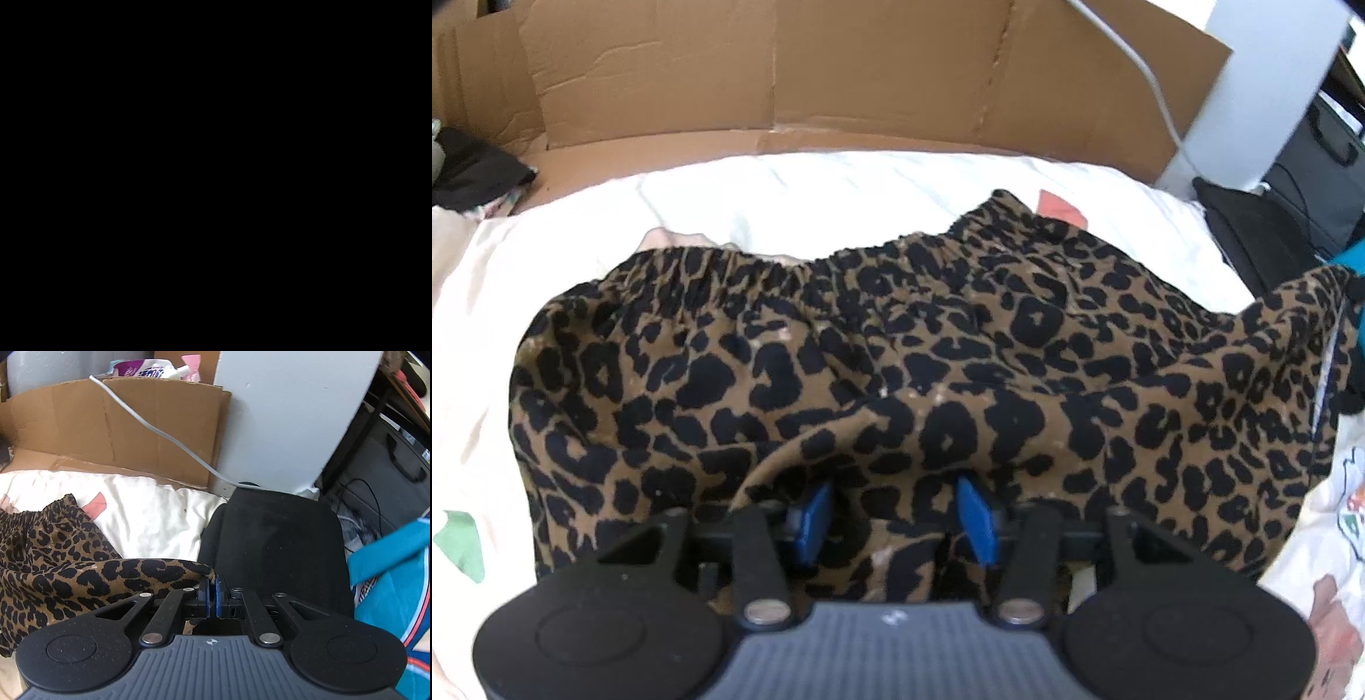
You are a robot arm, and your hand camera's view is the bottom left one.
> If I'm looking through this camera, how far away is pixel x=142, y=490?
34.1cm
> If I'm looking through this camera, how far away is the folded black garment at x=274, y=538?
29.2cm
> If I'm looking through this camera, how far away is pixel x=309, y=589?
25.8cm
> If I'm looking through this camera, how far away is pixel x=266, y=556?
27.5cm
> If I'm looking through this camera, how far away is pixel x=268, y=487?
38.2cm
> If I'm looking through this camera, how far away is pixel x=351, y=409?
21.7cm
